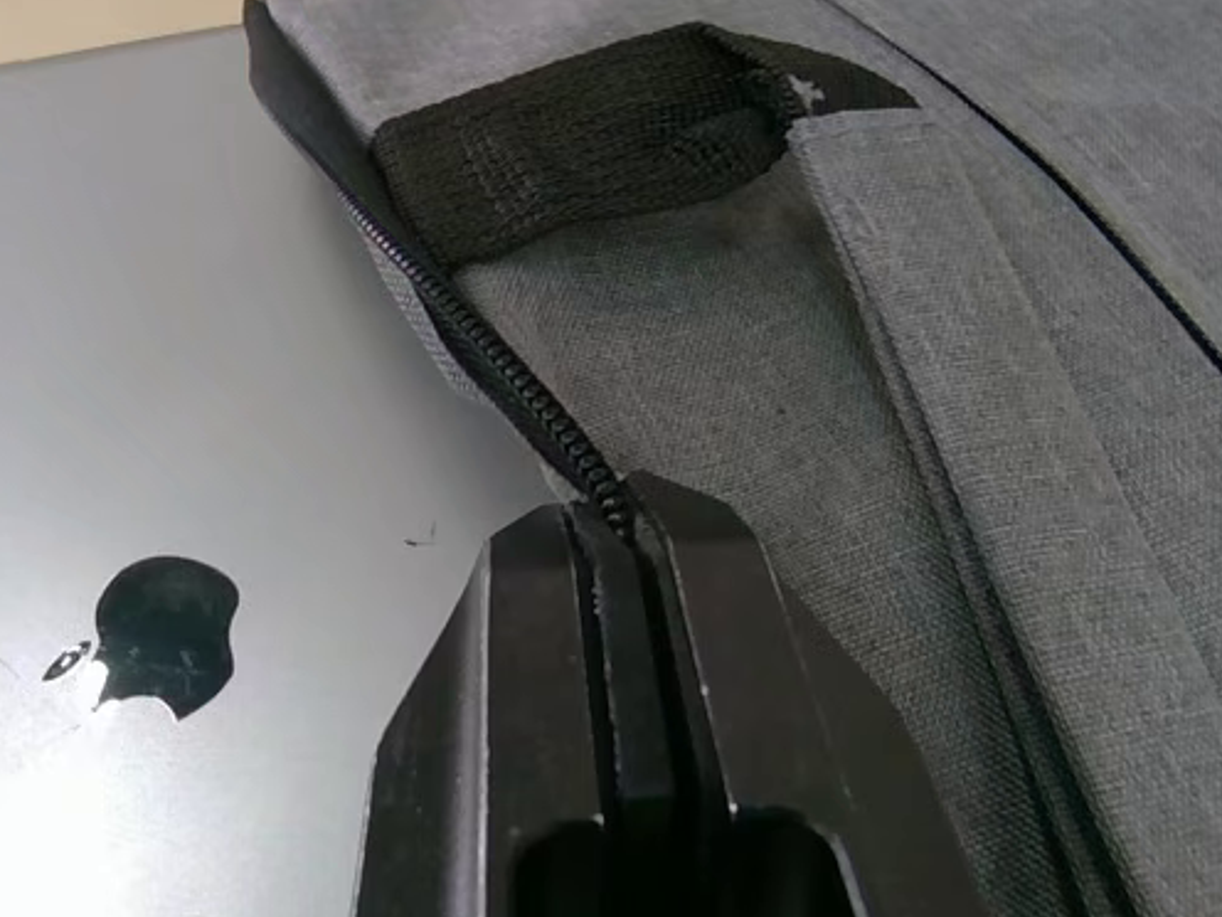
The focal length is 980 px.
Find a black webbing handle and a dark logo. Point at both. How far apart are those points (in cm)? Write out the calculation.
Black webbing handle: at (594, 126), depth ≈ 12.5 cm
Dark logo: at (153, 634), depth ≈ 14.2 cm
Gap in the image plane ≈ 9.2 cm
Depth gap = 14.2 − 12.5 = 1.7 cm
Total distance = √(gap in the image plane² + depth gap²) = √(9.2² + 1.7²) = 9.4 cm
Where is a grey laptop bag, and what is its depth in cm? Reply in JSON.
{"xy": [986, 235], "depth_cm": 11.0}
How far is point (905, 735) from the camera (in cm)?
6.2
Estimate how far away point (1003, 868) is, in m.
0.081
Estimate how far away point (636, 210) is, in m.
0.121
